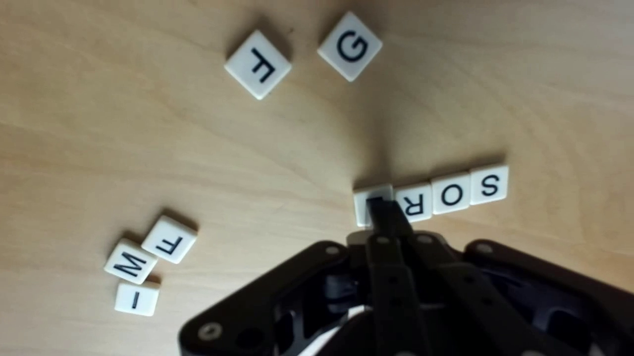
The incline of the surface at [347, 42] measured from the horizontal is 1 deg.
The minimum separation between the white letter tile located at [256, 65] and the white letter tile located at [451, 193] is 83 mm.
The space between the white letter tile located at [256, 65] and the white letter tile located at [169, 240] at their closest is 68 mm.
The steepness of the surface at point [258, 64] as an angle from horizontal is 1 deg.
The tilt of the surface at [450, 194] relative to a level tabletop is 3 deg.
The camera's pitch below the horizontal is 64 deg.
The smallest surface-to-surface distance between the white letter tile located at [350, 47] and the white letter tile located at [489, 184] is 72 mm.
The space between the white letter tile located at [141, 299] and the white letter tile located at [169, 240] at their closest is 18 mm.
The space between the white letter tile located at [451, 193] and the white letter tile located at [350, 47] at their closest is 62 mm.
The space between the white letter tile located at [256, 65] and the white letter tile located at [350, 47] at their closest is 12 mm.
